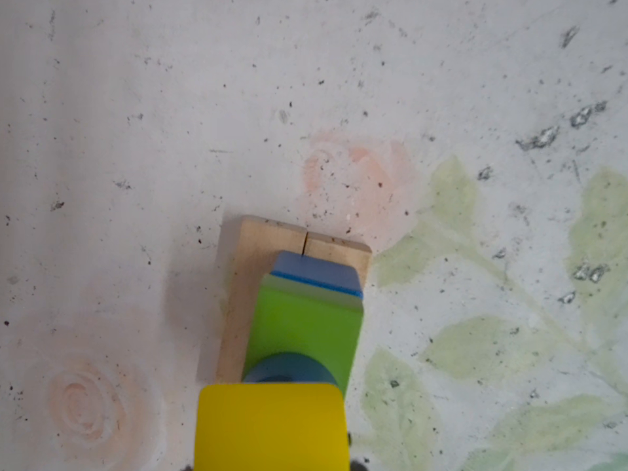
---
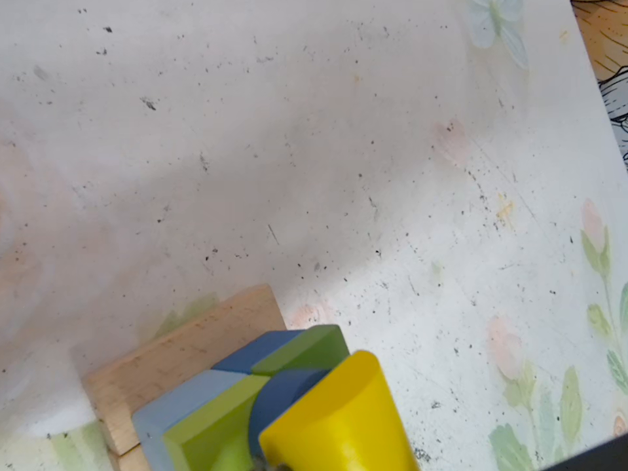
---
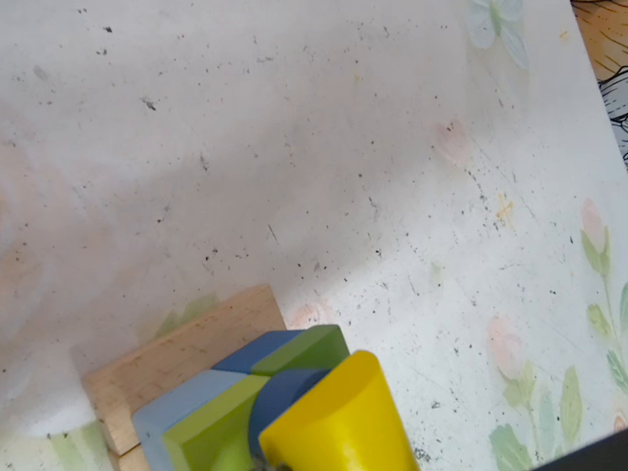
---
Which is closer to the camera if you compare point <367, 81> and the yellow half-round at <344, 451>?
the yellow half-round at <344, 451>
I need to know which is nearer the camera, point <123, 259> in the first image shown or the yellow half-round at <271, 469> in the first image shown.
the yellow half-round at <271, 469> in the first image shown
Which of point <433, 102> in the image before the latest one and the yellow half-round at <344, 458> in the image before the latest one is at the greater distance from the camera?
point <433, 102> in the image before the latest one
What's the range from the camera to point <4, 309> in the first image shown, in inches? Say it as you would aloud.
seven inches
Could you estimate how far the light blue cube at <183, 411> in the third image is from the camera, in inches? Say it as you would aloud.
five inches
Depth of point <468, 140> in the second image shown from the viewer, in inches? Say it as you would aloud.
twelve inches
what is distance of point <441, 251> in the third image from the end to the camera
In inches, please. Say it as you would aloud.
seven inches
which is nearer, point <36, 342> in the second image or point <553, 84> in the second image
point <36, 342> in the second image
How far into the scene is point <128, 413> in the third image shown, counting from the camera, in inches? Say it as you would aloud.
five inches
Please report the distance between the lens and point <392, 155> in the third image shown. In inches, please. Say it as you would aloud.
ten inches
